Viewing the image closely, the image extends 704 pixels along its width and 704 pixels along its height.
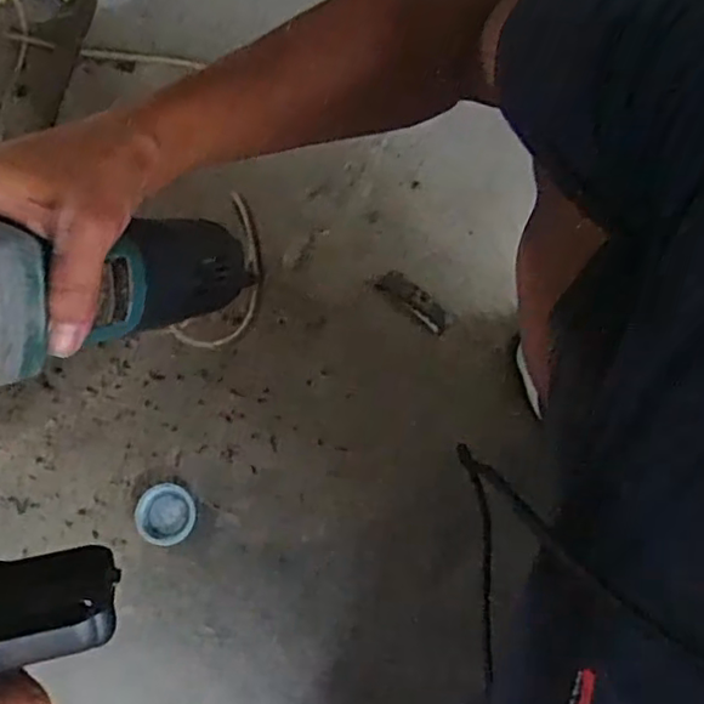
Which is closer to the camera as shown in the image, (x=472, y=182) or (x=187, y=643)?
(x=187, y=643)

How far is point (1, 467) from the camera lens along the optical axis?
2.666 ft

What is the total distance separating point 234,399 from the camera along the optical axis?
80.7 cm

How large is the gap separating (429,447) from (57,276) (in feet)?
1.74

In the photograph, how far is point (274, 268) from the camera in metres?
0.84

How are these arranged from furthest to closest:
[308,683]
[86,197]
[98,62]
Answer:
[98,62], [308,683], [86,197]

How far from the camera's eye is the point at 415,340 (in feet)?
2.65

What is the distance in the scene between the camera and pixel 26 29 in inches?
36.13

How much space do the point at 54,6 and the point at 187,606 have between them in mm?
744

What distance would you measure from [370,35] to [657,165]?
176mm

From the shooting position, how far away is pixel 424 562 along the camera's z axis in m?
0.76

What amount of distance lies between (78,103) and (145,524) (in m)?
0.53

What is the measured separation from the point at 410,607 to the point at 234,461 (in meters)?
0.24

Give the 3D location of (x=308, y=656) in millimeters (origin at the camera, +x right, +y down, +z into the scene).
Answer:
(-44, 308, 741)

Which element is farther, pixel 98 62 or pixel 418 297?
pixel 98 62

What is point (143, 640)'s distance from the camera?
74.1 cm

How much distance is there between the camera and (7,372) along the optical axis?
31.3 centimetres

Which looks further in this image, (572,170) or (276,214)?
(276,214)

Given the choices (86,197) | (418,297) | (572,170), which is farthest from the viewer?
(418,297)

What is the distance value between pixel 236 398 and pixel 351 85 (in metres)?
0.45

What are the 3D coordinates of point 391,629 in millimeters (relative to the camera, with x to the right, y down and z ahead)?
(40, 282, 745)

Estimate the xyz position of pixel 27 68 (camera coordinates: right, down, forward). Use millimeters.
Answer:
(-405, -354, 913)

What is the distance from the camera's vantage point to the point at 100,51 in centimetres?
91.3
